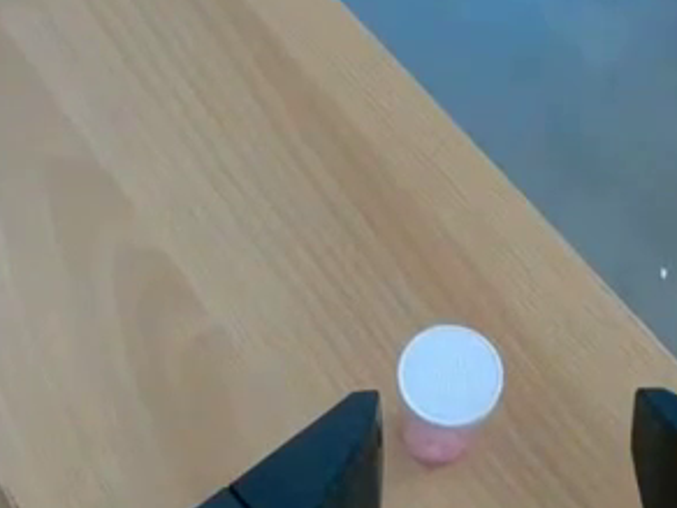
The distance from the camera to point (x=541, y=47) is 1554 millimeters.
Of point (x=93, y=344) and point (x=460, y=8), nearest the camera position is point (x=93, y=344).
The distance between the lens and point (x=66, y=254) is 276 millimeters.
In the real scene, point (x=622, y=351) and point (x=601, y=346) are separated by 7 millimeters, point to point.
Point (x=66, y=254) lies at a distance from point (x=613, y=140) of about 1345 millimeters.
